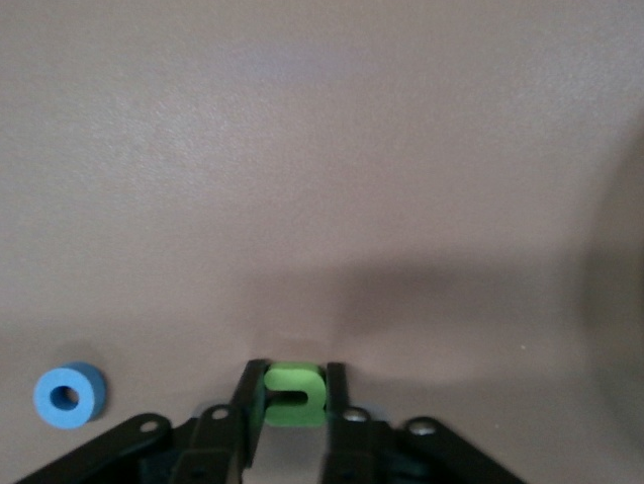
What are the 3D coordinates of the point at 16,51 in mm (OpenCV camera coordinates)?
(-121, -76, 155)

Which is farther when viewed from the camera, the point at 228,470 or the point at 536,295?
the point at 536,295

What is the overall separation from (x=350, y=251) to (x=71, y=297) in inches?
4.58

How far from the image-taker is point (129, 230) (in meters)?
0.158

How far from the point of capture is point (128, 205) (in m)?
0.157

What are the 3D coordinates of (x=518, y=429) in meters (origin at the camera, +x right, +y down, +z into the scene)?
(0.079, 0.076, 0.156)

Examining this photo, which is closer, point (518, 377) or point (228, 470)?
point (228, 470)

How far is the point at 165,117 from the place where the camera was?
0.154 metres

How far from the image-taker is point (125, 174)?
0.157 m

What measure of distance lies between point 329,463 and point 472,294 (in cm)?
9.2

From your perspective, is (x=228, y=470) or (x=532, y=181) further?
(x=532, y=181)

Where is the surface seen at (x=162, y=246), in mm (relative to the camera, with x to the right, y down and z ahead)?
(-64, 2, 158)

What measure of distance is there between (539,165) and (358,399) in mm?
117

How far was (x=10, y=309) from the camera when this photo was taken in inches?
6.37

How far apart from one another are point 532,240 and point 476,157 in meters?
0.039

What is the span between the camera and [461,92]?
0.149 m

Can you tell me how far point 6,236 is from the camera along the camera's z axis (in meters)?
0.160

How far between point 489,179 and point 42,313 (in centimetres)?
18.9

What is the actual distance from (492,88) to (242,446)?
0.504ft

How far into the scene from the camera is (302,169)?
153 mm

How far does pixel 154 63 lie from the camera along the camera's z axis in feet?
0.503
